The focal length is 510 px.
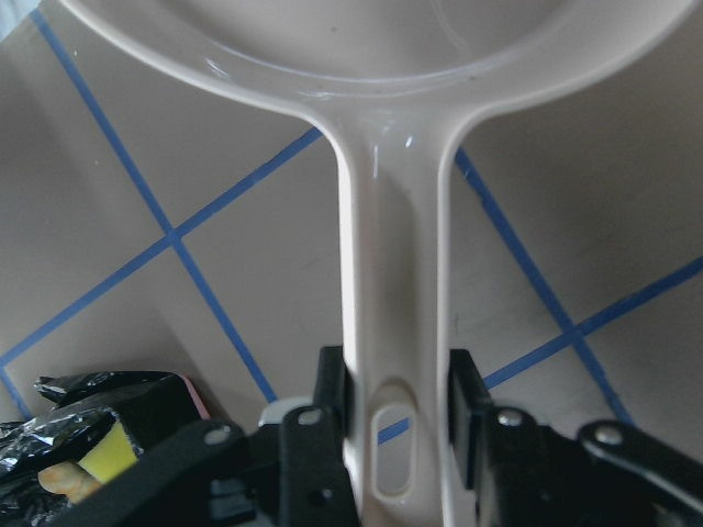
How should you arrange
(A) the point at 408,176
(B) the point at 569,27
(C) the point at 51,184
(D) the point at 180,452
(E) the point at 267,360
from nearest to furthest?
(D) the point at 180,452, (A) the point at 408,176, (B) the point at 569,27, (E) the point at 267,360, (C) the point at 51,184

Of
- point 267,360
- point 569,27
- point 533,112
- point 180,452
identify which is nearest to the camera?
point 180,452

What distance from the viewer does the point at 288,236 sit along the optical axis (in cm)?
41.4

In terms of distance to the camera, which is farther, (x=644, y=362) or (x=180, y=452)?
(x=644, y=362)

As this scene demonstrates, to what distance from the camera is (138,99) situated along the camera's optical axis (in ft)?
1.432

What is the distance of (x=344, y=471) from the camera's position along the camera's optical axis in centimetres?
8.9

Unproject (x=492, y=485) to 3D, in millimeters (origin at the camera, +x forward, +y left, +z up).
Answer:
(87, -23, -39)

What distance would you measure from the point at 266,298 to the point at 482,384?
313 mm

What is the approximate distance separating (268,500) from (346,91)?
114 millimetres

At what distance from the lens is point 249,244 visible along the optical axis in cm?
42.2

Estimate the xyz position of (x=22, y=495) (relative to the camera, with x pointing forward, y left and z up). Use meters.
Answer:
(0.447, 0.296, -0.207)

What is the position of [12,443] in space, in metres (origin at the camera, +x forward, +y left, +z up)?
(0.461, 0.314, -0.165)

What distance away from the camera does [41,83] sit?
45.8cm

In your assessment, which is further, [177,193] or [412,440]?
[177,193]

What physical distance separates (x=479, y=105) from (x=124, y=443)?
407 millimetres

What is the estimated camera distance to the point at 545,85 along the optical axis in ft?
0.488

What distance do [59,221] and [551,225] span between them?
0.423 m

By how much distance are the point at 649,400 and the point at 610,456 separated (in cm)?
31.8

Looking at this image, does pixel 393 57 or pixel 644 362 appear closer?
pixel 393 57

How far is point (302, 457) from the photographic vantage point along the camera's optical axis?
3.69 inches

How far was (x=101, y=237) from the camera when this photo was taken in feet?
1.487

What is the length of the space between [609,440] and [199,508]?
81mm

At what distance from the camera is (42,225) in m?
0.469
